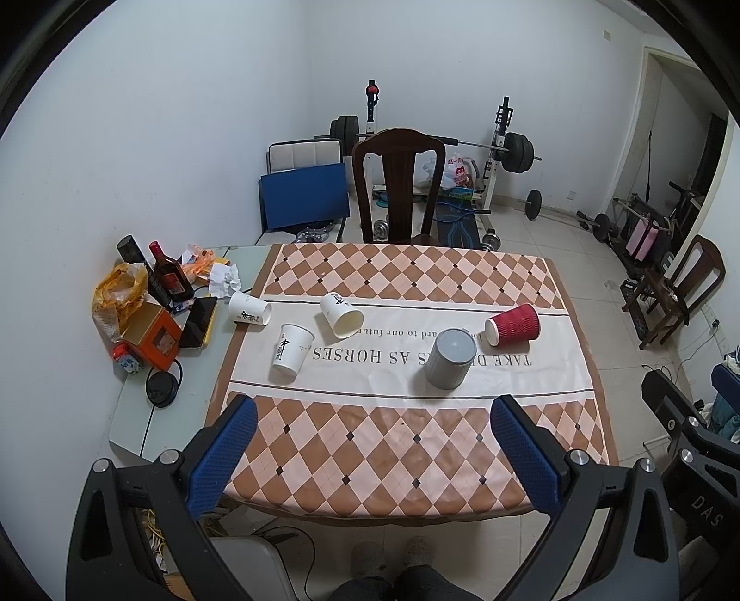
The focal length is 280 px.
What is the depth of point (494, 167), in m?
1.934
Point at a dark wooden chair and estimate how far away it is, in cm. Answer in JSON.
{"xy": [398, 180], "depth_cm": 116.2}
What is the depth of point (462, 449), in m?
0.457
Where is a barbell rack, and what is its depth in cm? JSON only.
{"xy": [501, 149], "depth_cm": 172.6}
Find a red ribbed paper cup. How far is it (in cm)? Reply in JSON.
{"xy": [513, 324], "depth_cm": 55.3}
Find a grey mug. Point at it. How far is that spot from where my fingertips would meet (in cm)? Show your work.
Where the fingertips would meet: pixel (372, 387), depth ≈ 13.1 cm
Grey mug: pixel (450, 358), depth ≈ 47.0 cm
Ahead = object depth − fingertip depth = 47.0 − 13.1 = 33.9 cm
Right of the fingertips ≈ 13.4 cm
Down from the fingertips ≈ 4.2 cm
Total distance = √(ahead² + right² + down²) = √(33.9² + 13.4² + 4.2²) = 36.7 cm
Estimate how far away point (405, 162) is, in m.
1.119
